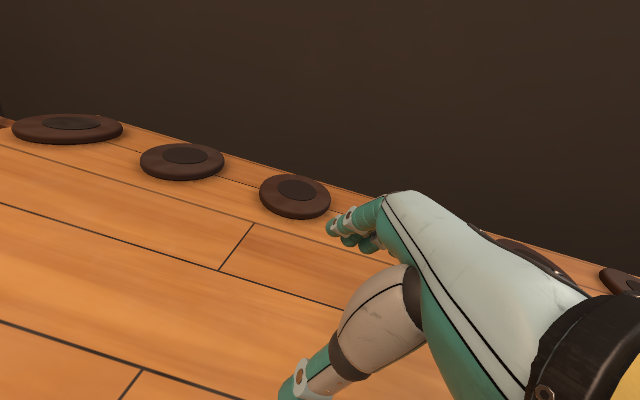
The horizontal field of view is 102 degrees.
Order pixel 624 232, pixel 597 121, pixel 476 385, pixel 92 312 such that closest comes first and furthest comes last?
1. pixel 476 385
2. pixel 92 312
3. pixel 597 121
4. pixel 624 232

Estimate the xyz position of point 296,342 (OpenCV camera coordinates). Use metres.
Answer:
(-0.022, 0.133, 0.242)

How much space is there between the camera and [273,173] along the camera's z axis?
1.868 ft

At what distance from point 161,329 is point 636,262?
1233 mm

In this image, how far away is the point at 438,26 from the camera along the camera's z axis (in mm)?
620

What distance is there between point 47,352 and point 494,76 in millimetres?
883

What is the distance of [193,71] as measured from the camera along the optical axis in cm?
75.1

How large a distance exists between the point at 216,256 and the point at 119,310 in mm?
103

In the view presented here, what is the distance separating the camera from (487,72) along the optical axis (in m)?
0.643

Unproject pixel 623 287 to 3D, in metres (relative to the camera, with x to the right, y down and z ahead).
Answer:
(0.549, 0.158, 0.470)

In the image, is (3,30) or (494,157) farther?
(3,30)

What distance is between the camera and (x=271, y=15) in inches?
26.10

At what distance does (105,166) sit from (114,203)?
12.1 cm

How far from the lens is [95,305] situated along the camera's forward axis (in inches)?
8.89

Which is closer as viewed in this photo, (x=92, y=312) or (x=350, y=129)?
(x=92, y=312)

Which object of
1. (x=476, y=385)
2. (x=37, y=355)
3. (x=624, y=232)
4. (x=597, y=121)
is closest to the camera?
(x=476, y=385)

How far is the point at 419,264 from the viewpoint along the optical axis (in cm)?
9.1

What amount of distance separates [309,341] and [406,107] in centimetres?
64.7

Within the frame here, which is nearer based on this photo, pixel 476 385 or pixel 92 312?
pixel 476 385

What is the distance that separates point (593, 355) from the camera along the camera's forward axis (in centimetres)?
4.7

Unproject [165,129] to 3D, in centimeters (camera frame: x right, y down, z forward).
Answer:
(-50.0, -22.8, 84.0)

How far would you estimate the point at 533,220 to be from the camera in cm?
78.0

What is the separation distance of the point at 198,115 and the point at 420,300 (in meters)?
0.878
